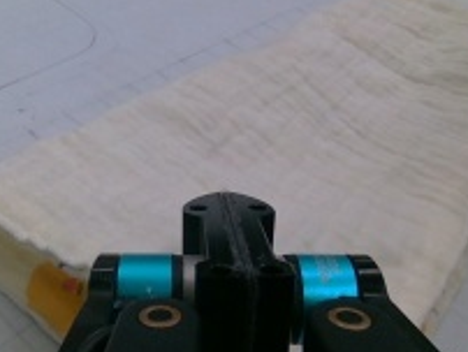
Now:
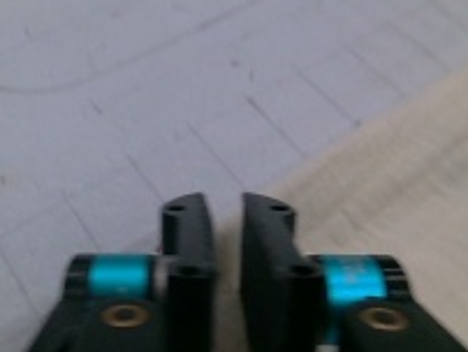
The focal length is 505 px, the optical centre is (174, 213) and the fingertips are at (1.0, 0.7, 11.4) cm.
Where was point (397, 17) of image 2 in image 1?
[135, 80]
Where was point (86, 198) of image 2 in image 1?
out of view
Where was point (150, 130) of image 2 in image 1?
out of view
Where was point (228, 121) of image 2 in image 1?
[14, 145]
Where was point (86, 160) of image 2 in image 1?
out of view
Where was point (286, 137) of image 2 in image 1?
[55, 153]
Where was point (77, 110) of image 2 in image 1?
out of view
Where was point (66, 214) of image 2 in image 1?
out of view
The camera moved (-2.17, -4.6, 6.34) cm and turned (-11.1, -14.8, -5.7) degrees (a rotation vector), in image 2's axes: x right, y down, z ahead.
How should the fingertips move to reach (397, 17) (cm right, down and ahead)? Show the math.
Match in image 1: (135, 80)
Lens distortion: small
Without the rotation = (135, 80) rotated by (11.1, 14.8, 5.7) degrees = (289, -32)
Parallax in x = 289 - 397 = -108 px
Pixels from centre = 289 - 174 = 115 px
Depth = (focal length * move right - pixels from centre * move ahead) / parallax = (505 * (-2.17) - 115 * 6.34) / (-108) = (-1095.85 - 729.1) / (-108) = -1824.95 / (-108) = 16.9 cm
Right of the camera = (x - centre x) * depth / focal length = (397 - 174) * 16.9 / 505 = 7.5 cm
Down from the camera = (y - centre y) * depth / focal length = (17 - 213) * 16.9 / 505 = -6.6 cm
From the fingertips = (right, down, depth) - fingertips = (7.5, -6.6, 16.9) - (1.0, 0.7, 11.4) = (6.5, -7.3, 5.5) cm
Between the fingers? no
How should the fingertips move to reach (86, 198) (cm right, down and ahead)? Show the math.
Match in image 1: out of view, so can't triangulate
Depth: about 12.8 cm
Right of the camera = (x - centre x) * depth / focal length = (86 - 174) * 12.8 / 505 = -2.2 cm
Down from the camera = (y - centre y) * depth / focal length = (198 - 213) * 12.8 / 505 = -0.4 cm
From the fingertips = (right, down, depth) - fingertips = (-2.2, -0.4, 12.8) - (1.0, 0.7, 11.4) = (-3.2, -1.1, 1.4) cm
Between the fingers? no
